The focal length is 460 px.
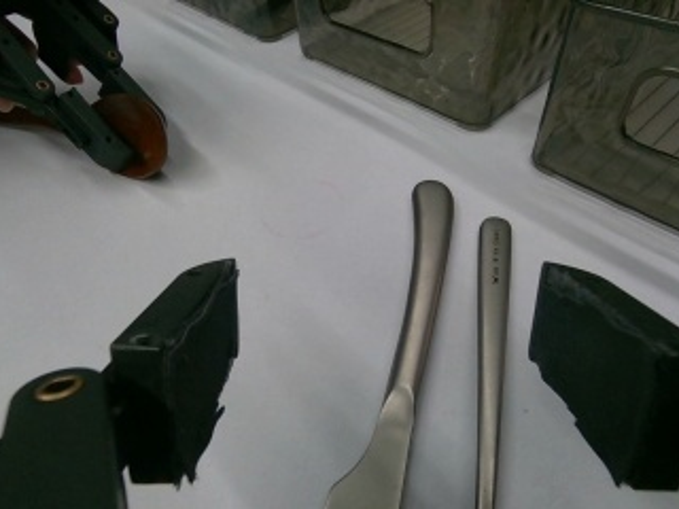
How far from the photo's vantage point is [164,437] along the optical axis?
0.224 ft

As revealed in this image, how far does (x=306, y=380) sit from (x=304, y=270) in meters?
0.050

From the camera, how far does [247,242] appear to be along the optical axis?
0.680ft

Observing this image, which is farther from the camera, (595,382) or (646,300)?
(646,300)

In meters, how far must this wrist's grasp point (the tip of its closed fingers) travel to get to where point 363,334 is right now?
0.063

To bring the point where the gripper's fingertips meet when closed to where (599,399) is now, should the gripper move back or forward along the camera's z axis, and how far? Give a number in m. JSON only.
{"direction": "back", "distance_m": 0.035}

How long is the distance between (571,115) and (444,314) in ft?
0.332

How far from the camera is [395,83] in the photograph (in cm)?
26.6

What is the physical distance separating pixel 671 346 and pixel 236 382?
133mm

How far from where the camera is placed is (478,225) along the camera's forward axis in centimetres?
20.1

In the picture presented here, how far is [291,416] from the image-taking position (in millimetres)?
153

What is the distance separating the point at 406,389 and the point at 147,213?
6.01 inches

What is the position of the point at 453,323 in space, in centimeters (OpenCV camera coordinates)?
(4.2, 2.5, 17.1)

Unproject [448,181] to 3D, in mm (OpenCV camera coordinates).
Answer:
(52, -35, 221)

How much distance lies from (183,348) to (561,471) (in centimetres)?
12.0

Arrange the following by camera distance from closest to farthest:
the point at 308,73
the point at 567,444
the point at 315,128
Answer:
the point at 567,444, the point at 315,128, the point at 308,73

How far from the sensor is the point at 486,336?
6.41 inches

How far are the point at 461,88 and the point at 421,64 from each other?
2.7cm

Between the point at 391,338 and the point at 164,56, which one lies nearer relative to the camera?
the point at 391,338

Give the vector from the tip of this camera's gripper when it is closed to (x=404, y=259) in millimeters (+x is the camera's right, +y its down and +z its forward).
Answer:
(18, -4, 80)

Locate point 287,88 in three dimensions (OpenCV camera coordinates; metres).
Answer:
(-0.033, -0.106, 0.292)

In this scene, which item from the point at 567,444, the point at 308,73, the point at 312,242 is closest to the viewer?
the point at 567,444

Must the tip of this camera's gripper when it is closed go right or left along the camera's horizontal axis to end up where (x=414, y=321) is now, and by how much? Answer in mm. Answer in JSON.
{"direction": "right", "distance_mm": 19}

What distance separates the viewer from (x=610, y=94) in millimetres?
176

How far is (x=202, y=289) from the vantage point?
0.085 meters

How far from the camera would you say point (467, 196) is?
8.40 inches

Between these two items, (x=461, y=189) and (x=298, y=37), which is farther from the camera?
(x=298, y=37)
